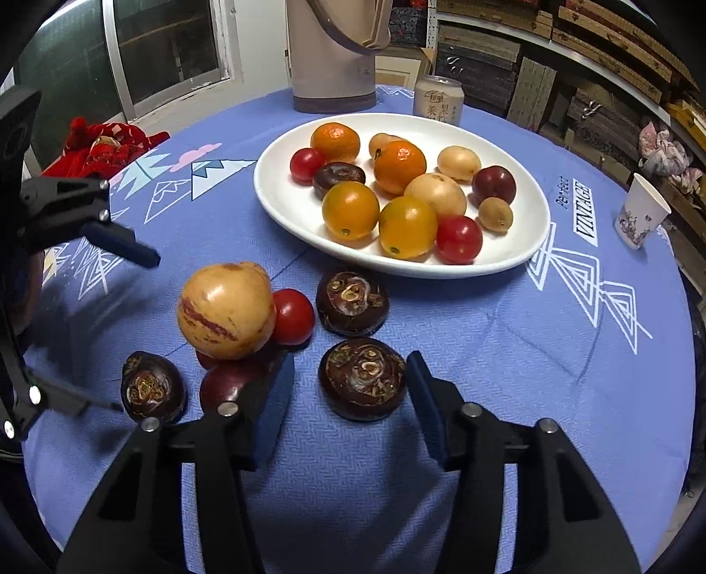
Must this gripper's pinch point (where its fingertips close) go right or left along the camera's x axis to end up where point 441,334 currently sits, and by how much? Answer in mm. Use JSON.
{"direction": "right", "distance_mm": 53}

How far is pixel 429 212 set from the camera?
0.493ft

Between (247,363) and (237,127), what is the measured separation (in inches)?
16.70

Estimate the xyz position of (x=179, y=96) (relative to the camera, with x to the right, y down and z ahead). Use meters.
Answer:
(-0.830, -0.950, 0.868)

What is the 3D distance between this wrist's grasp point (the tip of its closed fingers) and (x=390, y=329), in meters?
0.037

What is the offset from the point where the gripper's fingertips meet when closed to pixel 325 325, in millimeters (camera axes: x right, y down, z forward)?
(-14, -17, 19)

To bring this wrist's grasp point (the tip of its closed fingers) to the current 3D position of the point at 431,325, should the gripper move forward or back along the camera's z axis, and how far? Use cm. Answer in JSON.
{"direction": "forward", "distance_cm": 2.6}

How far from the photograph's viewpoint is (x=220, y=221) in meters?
0.217

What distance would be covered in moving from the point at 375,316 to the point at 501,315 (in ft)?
0.284

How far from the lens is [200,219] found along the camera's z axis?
222 mm

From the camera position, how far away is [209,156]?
1.014 feet

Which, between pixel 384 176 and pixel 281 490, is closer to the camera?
pixel 281 490

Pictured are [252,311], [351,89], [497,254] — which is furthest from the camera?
[351,89]

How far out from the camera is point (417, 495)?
99 mm

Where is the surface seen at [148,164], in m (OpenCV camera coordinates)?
(-0.327, -0.204, 0.316)

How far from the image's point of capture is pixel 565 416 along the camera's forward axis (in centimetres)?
11.1

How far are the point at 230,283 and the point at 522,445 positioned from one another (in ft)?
0.389

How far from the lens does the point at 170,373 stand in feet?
0.394

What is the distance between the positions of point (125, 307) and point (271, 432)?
17.8 centimetres

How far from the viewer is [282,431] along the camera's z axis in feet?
0.395

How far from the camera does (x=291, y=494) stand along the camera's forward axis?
0.329ft

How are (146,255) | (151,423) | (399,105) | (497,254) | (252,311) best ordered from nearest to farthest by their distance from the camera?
(151,423) < (252,311) < (146,255) < (497,254) < (399,105)

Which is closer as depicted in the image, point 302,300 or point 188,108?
point 302,300

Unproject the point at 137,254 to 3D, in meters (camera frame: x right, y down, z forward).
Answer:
(-0.126, -0.021, 0.125)

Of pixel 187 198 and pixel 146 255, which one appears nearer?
pixel 146 255

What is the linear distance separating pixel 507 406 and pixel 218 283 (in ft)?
0.511

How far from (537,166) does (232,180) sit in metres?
0.405
